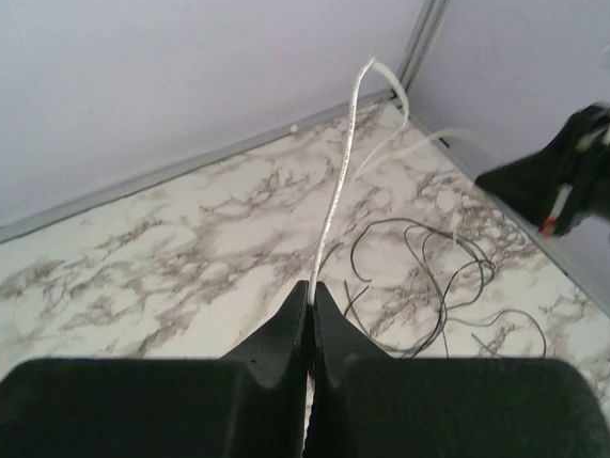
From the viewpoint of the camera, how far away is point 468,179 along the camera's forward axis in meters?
0.790

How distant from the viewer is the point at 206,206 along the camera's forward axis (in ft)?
2.199

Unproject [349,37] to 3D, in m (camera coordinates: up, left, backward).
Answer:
(0.337, -0.080, -0.737)

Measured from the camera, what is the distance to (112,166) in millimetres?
650

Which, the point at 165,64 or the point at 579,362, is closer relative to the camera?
the point at 165,64

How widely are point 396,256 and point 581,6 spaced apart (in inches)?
17.87

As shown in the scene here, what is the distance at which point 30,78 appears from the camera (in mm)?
486

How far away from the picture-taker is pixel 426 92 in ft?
2.942

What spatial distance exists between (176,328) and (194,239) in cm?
13.9

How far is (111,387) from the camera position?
0.033 metres

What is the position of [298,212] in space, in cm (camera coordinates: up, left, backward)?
(2.6, 1.0, -68.9)

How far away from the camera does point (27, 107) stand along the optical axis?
509mm

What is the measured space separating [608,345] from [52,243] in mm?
850

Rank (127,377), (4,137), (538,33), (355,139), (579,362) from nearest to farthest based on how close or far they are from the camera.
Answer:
(127,377), (4,137), (579,362), (538,33), (355,139)

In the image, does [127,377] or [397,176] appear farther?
[397,176]

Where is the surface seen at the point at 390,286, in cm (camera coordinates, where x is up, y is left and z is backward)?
(-8.8, -13.2, -63.9)

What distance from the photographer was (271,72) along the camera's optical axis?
694 millimetres

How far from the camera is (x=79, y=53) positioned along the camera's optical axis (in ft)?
1.629

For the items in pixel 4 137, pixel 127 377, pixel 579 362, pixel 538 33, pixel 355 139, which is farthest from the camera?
pixel 355 139

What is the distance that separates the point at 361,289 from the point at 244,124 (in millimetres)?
360

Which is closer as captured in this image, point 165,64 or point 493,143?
point 165,64

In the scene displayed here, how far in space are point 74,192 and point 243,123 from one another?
0.965ft

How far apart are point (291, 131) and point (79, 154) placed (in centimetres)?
36.3
